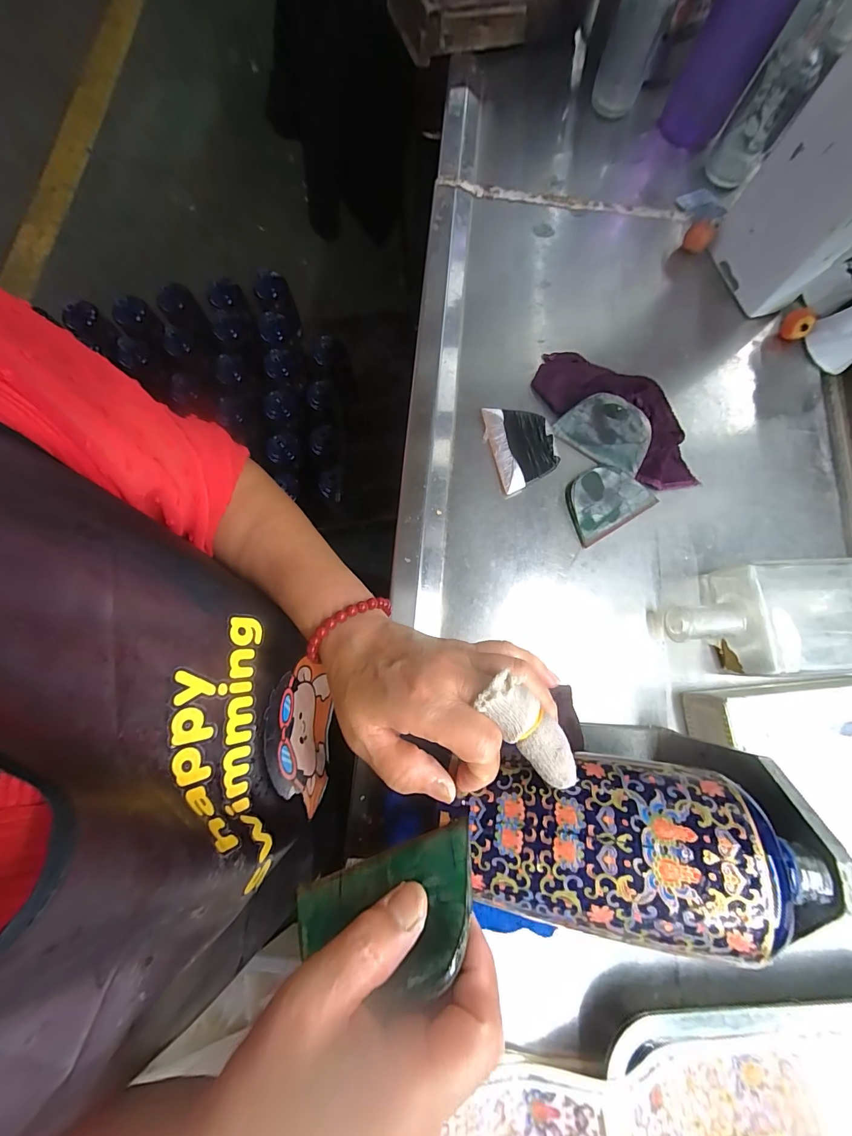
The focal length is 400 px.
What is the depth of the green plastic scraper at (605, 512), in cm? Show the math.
Edge pixels: (579, 541), (654, 493)
Actual span ~ 8.1 cm
Span in pixels = sqrt((654 - 579)**2 + (541 - 493)**2) = 89 px
Depth = focal length * actual span / span in pixels = 400 * 8.1 / 89 = 36.4 cm
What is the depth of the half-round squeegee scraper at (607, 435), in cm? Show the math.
Edge pixels: (553, 423), (636, 476)
Actual span ~ 9.1 cm
Span in pixels = sqrt((636 - 553)**2 + (476 - 423)**2) = 98 px
Depth = focal length * actual span / span in pixels = 400 * 9.1 / 98 = 37.1 cm
